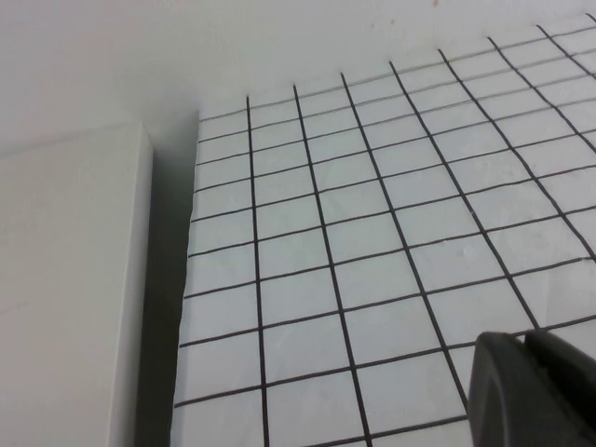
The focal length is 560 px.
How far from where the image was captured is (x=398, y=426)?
284mm

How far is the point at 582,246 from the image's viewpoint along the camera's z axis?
343 mm

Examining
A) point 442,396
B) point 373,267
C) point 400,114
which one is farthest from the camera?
point 400,114

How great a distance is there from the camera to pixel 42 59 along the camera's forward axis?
20.65 inches

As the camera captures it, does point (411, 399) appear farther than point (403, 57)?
No

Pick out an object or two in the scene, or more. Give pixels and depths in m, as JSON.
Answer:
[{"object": "white block", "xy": [65, 299], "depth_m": 0.414}]

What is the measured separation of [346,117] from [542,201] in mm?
200

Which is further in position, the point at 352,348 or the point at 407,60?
the point at 407,60

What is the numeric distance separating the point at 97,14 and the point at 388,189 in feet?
1.00

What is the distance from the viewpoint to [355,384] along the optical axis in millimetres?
308

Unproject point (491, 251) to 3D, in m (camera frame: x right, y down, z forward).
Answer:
(0.124, 0.013, 0.356)

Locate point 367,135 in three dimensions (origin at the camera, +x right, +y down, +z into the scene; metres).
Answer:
(0.063, -0.083, 0.488)

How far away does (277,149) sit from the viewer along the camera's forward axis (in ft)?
1.65

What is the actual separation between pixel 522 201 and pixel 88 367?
30.5 centimetres

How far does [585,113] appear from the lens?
438mm

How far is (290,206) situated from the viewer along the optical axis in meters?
0.44

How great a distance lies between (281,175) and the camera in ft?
1.55
